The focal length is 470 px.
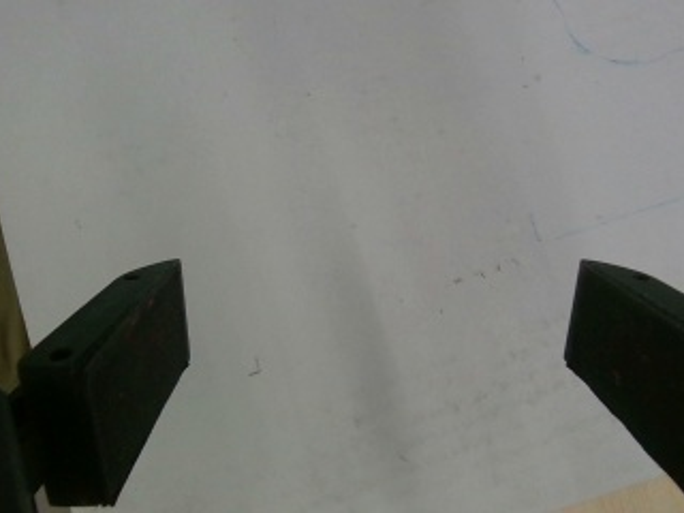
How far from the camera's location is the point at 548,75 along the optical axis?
0.236 metres

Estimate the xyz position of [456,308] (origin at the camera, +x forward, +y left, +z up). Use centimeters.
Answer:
(22.3, -5.4, -2.5)

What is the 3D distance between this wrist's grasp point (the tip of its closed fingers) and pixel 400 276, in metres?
0.114

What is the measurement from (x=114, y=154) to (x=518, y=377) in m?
0.223

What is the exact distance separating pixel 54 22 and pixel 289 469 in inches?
9.87

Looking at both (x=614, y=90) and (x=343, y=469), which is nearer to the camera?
(x=343, y=469)

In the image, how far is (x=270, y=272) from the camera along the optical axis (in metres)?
0.223

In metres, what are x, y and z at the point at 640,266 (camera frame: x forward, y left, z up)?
(0.227, -0.145, -0.005)

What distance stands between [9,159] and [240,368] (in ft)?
0.507

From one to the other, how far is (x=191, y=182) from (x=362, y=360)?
11.9cm

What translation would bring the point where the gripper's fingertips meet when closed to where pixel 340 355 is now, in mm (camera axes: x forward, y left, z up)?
(107, 7, -41)

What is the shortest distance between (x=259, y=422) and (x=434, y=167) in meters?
0.148

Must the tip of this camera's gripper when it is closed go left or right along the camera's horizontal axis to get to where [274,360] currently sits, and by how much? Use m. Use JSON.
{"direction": "left", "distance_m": 0.038}

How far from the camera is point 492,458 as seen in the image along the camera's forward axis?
21.6 centimetres

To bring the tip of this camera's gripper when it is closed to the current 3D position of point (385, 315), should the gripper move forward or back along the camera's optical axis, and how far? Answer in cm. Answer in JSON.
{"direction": "forward", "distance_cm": 11.0}

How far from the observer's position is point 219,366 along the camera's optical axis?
218 mm

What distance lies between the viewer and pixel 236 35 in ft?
0.768

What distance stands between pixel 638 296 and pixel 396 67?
0.187m

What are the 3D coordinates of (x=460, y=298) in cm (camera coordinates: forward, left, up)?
(22.4, -5.7, -2.0)

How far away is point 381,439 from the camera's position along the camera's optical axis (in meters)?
0.216

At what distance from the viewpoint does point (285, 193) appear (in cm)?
22.7

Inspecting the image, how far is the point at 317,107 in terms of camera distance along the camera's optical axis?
0.231 metres

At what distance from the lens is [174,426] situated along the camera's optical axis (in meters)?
0.215
